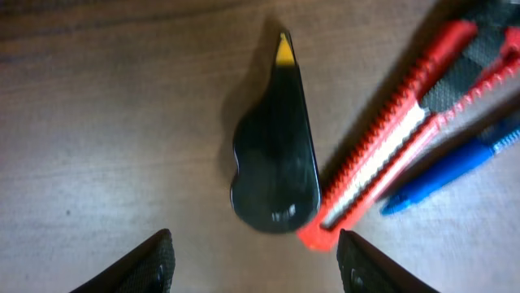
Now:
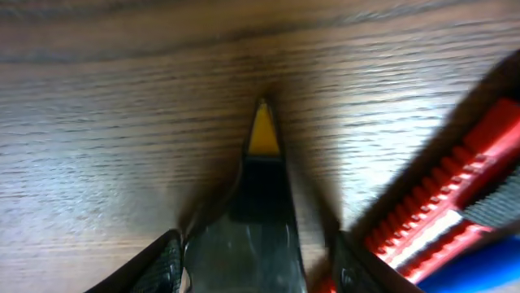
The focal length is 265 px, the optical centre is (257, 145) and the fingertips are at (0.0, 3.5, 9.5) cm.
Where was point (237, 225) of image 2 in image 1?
[269, 117]
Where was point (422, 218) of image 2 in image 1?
[395, 114]
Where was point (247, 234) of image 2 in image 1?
[275, 124]
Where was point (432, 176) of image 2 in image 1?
[403, 83]
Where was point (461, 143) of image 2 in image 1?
[421, 55]
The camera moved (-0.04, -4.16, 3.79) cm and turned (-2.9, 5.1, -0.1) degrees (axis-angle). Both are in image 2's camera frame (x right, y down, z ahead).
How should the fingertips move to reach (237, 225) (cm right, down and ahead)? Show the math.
Same point in image 1: (269, 117)
Lens distortion: small
Without the rotation = (269, 117) rotated by (2.9, -5.1, 0.1) degrees = (245, 103)
Disparity in y = 103 - 225 = -122 px
Pixels from centre = 103 - 145 = -42 px
Depth = (focal length * move down - pixels from centre * move ahead) / disparity = (265 * (-4.16) - (-42) * 3.79) / (-122) = (-1102.4 - (-159.18)) / (-122) = -943.22 / (-122) = 7.7 cm
Right of the camera = (x - centre x) * depth / focal length = (237 - 257) * 7.7 / 265 = -0.6 cm
Down from the camera = (y - centre y) * depth / focal length = (225 - 145) * 7.7 / 265 = 2.3 cm
Offset = (right, down, depth) - fingertips = (-0.6, 2.3, 7.7) - (0.0, 3.5, 9.5) = (-0.6, -1.2, -1.8) cm
Between the fingers? maybe
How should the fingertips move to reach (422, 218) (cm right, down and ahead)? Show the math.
Same point in image 1: (395, 114)
Lens distortion: small
Without the rotation = (395, 114) rotated by (2.9, -5.1, 0.1) degrees = (367, 102)
Disparity in y = 102 - 218 = -116 px
Pixels from centre = 102 - 145 = -43 px
Depth = (focal length * move down - pixels from centre * move ahead) / disparity = (265 * (-4.16) - (-43) * 3.79) / (-116) = (-1102.4 - (-162.97)) / (-116) = -939.43 / (-116) = 8.1 cm
Right of the camera = (x - centre x) * depth / focal length = (422 - 257) * 8.1 / 265 = 5.0 cm
Down from the camera = (y - centre y) * depth / focal length = (218 - 145) * 8.1 / 265 = 2.2 cm
Offset = (right, down, depth) - fingertips = (5.0, 2.2, 8.1) - (0.0, 3.5, 9.5) = (5.0, -1.3, -1.4) cm
Between the fingers? no
